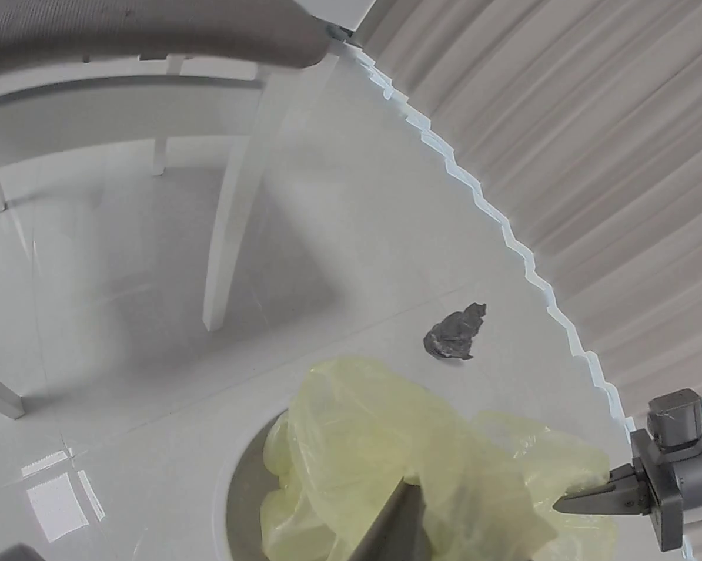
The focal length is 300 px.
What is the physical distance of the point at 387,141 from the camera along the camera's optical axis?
1.197 m

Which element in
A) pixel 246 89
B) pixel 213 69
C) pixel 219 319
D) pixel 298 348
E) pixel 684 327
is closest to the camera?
pixel 213 69

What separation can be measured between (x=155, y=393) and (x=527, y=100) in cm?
152.2

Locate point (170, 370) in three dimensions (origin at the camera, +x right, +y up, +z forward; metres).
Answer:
(-0.277, -0.126, 0.431)

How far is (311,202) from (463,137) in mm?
1004

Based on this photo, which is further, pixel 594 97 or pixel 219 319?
pixel 594 97

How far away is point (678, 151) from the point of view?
0.653m

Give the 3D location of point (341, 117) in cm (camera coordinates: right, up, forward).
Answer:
(-5.7, 62.3, 112.4)

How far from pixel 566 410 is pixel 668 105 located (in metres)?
1.200

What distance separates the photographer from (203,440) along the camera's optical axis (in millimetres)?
396

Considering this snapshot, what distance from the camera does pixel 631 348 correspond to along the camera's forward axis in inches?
34.72

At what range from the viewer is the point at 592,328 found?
101.2cm

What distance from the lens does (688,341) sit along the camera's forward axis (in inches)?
26.84

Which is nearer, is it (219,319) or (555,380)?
(219,319)

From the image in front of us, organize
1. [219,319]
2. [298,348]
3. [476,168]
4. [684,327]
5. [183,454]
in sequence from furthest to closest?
[476,168] → [684,327] → [298,348] → [219,319] → [183,454]

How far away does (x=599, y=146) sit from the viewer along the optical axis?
0.901m

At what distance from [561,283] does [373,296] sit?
37.18 inches

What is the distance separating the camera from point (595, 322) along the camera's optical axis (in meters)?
1.001

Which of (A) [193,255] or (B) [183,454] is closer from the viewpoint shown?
(B) [183,454]

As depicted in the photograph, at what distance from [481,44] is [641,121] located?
82.5 cm

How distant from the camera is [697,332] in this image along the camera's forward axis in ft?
2.140

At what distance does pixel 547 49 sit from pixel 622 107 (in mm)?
432

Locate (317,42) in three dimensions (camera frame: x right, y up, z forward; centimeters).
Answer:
(-3.1, 16.0, 18.3)
